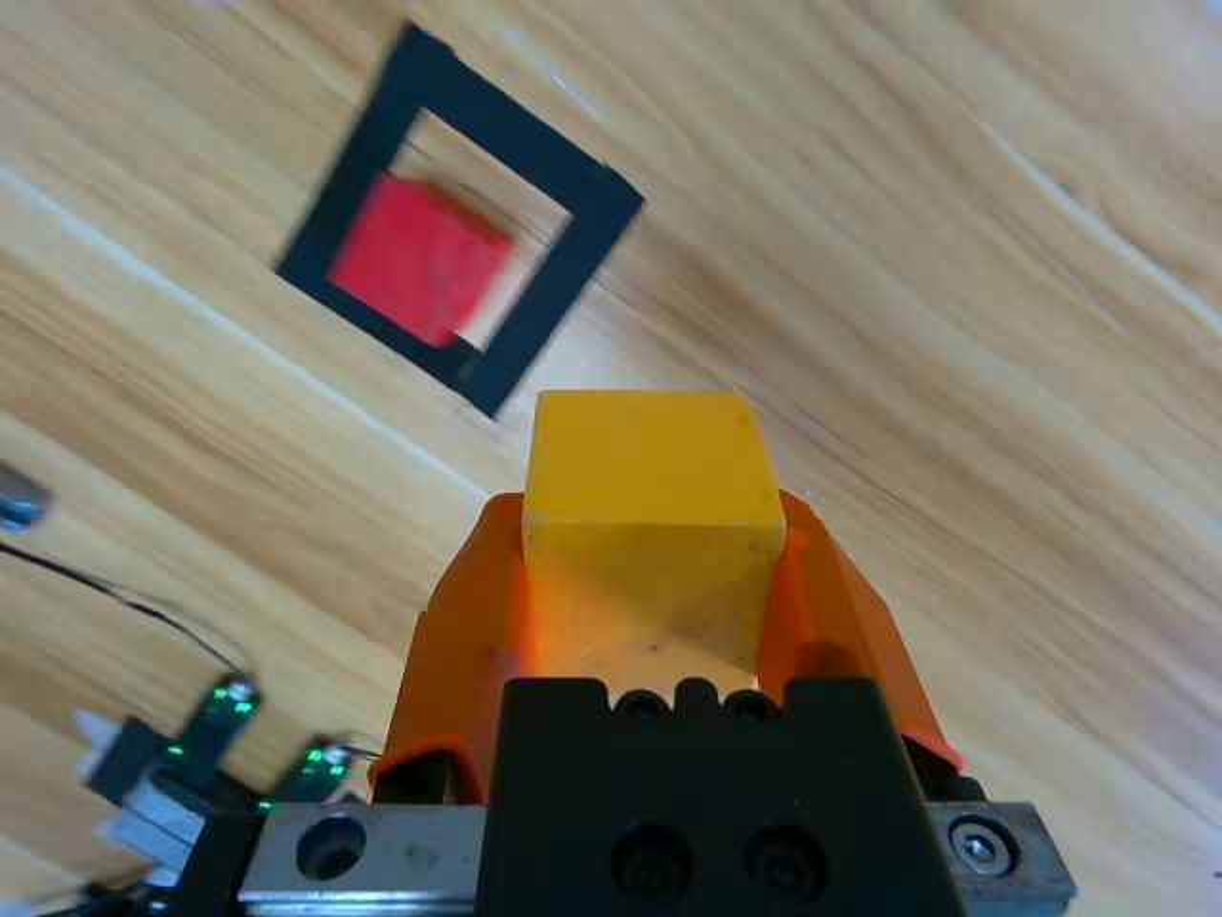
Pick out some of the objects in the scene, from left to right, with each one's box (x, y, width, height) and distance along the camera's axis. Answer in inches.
- black square frame: [277, 23, 366, 393], 10.2 in
- red cube: [328, 174, 184, 172], 9.9 in

